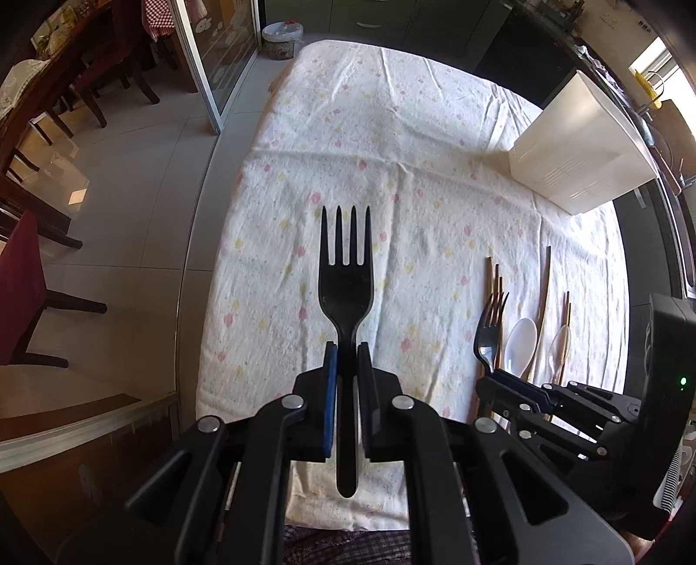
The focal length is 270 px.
Operator: Tell me if the black plastic fork seen at (346,278) is nearer to the camera than 6.4 inches.
[A] No [B] Yes
Robot: [B]
Operator: Tell me if the table seen at (392,131) is nearer to the camera than 5.6 inches.
[A] Yes [B] No
Robot: [B]
Operator: Tell me if the spot at (490,378) is nearer to the camera than 10 inches.
[A] No [B] Yes
Robot: [B]
Operator: Tell me if the spot at (359,117) is nearer to the camera than 16 inches.
[A] No [B] Yes
Robot: [B]
Operator: Tell me if the spot at (191,196) is nearer to the camera than 19 inches.
[A] No [B] Yes
Robot: [A]
Operator: Tell me if the spot at (296,476) is nearer to the camera than 3.9 inches.
[A] Yes [B] No
Robot: [B]
Operator: How much deeper does the spot at (447,267) sit in the image than the spot at (303,452)?
[A] 2.3 inches [B] 3.8 inches [C] 6.3 inches [D] 1.4 inches
Robot: [C]
